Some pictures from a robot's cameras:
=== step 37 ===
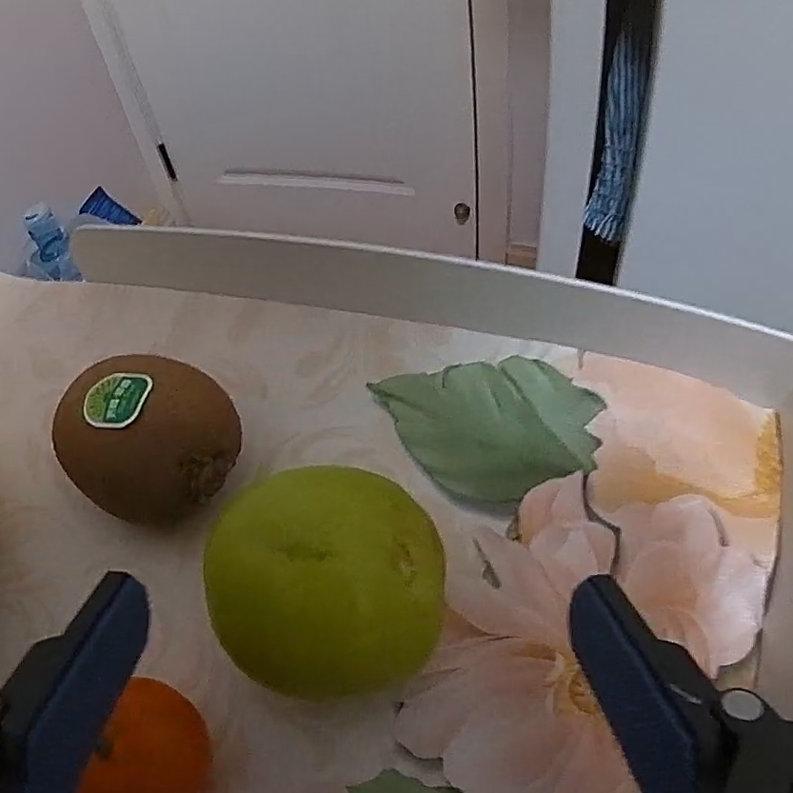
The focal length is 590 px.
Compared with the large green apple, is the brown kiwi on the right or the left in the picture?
Left
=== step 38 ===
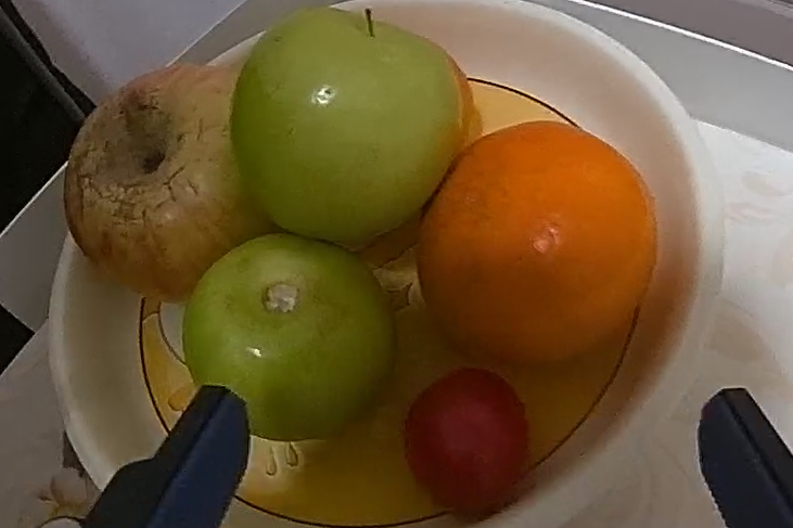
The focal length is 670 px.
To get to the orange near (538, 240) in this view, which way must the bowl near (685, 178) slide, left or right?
Left
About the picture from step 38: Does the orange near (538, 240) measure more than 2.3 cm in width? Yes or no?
Yes
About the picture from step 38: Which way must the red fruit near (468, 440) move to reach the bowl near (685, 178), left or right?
Right
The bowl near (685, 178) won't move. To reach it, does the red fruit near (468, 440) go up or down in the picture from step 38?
Up
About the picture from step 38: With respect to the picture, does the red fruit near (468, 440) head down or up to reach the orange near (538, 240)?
Up
